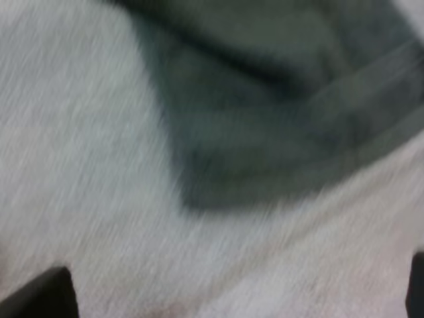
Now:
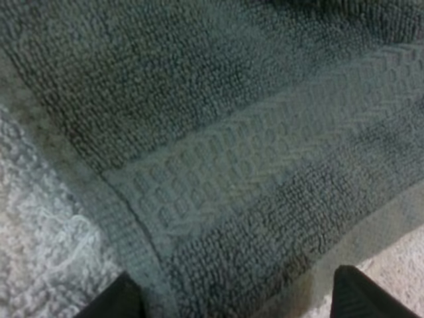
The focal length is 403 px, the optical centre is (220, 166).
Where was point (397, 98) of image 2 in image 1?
[342, 123]
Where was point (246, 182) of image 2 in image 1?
[266, 141]
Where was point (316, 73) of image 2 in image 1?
[302, 108]
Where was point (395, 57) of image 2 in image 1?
[342, 107]
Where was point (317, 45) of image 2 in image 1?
[303, 98]
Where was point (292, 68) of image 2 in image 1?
[291, 106]
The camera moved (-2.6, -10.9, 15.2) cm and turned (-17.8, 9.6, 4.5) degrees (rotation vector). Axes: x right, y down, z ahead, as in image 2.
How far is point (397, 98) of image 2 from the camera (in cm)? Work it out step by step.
In image 1: (342, 123)
Lens distortion: small
Without the rotation = (342, 123) rotated by (17.8, -9.6, -4.5) degrees = (269, -16)
Shift in x = 269 - 397 = -128 px
Pixels from centre = 269 - 220 = 49 px
Depth = (focal length · move right - pixels from centre · move ahead) / shift = (403 · (-2.6) - 49 · 15.2) / (-128) = (-1047.8 - 744.8) / (-128) = -1792.6 / (-128) = 14.0 cm
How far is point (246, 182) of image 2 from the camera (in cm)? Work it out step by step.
In image 1: (266, 141)
Lens distortion: small
Without the rotation = (266, 141) rotated by (17.8, -9.6, -4.5) degrees = (191, 8)
Shift in y = 8 - 182 = -174 px
Pixels from centre = 8 - 166 = -158 px
Depth = (focal length · move down - pixels from centre · move ahead) / shift = (403 · (-10.9) - (-158) · 15.2) / (-174) = (-4392.7 - (-2401.6)) / (-174) = -1991.1 / (-174) = 11.4 cm
